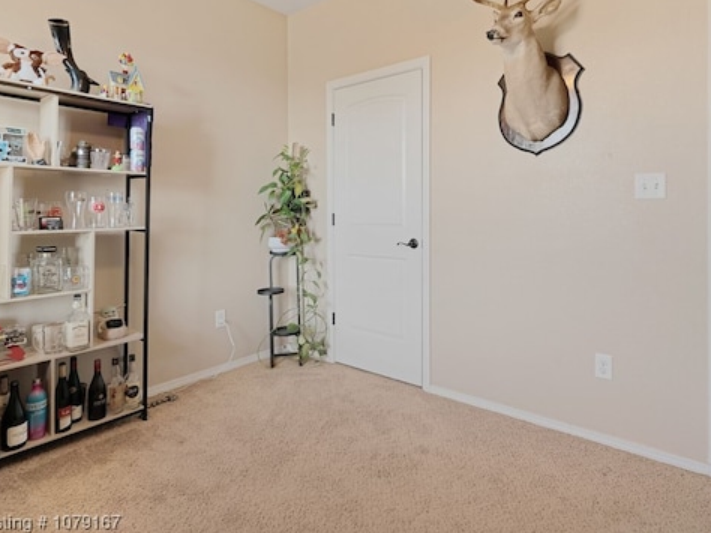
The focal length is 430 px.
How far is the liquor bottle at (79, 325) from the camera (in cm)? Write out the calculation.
Edges: (76, 293), (78, 349)
Actual size ≈ 27.6 cm
Size in the image = √((78 − 76)² + (349 − 293)²) = 56 px
Distance = focal length × actual size ÷ size in the image = 430 × 27.6 ÷ 56 = 211.9 cm
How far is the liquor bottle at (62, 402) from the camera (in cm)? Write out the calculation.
Edges: (62, 361), (63, 432)
Actual size ≈ 34.6 cm
Size in the image = √((63 − 62)² + (432 − 361)²) = 71 px
Distance = focal length × actual size ÷ size in the image = 430 × 34.6 ÷ 71 = 209.5 cm
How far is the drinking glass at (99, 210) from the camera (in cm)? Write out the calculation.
Edges: (96, 195), (98, 227)
Actual size ≈ 16.7 cm
Size in the image = √((98 − 96)² + (227 − 195)²) = 32 px
Distance = focal length × actual size ÷ size in the image = 430 × 16.7 ÷ 32 = 224.4 cm
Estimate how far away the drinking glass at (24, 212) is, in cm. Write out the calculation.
Edges: (25, 198), (25, 230)
Actual size ≈ 15.3 cm
Size in the image = 230 − 198 = 32 px
Distance = focal length × actual size ÷ size in the image = 430 × 15.3 ÷ 32 = 205.6 cm
